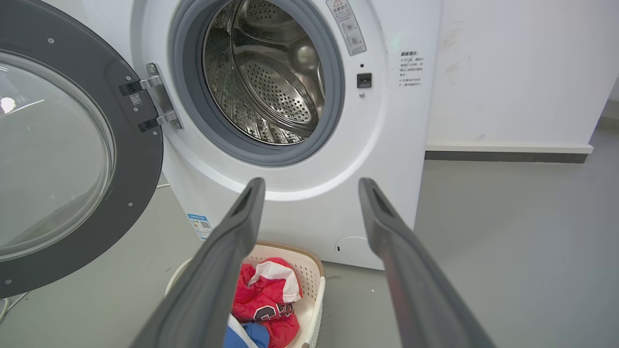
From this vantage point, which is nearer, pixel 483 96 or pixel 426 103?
pixel 426 103

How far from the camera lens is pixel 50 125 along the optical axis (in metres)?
0.35

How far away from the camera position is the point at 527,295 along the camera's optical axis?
51.9cm

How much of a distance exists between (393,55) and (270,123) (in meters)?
0.60

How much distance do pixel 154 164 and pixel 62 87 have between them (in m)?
0.19

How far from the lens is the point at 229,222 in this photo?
0.278 ft

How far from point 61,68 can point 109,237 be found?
30.8cm

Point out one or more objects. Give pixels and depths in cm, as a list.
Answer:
- metal hinge [160, 103]: 49.4 cm

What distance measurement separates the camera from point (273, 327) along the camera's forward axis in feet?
1.60

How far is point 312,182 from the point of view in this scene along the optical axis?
1.674ft

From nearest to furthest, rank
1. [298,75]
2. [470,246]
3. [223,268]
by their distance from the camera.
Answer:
[223,268] < [470,246] < [298,75]

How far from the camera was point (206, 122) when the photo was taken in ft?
1.69

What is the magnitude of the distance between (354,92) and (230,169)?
0.33 metres

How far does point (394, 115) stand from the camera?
0.37 m

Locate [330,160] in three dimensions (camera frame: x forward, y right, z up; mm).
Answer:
(470, 45, 22)

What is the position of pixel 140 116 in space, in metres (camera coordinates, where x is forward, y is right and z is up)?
(0.457, -0.327, 0.107)

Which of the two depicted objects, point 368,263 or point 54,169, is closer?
point 54,169

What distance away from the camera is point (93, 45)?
1.227ft
